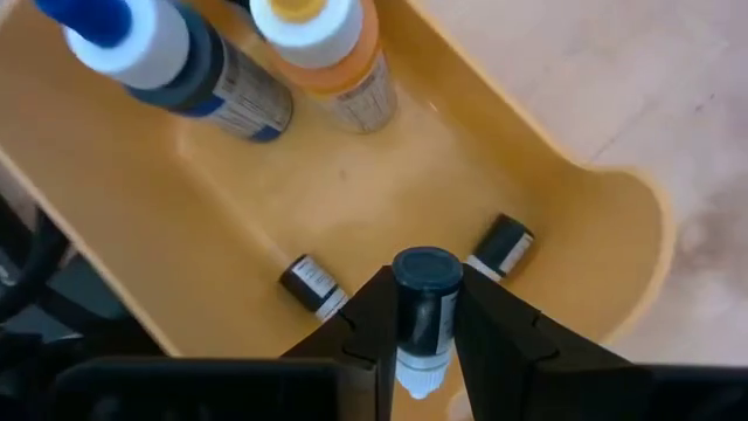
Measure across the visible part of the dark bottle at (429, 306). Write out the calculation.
Real size ≈ 3.8 cm
Opposite edges: (427, 247), (432, 392)
Size in pixels = √((432 - 427)² + (392 - 247)²) = 145 px
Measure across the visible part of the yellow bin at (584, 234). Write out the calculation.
Real size ≈ 19.5 cm
Opposite edges: (22, 178), (648, 178)
Size in pixels = 648 - 22 = 626 px
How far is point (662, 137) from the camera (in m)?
0.178
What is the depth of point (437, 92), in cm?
18.3
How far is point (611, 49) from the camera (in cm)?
17.9
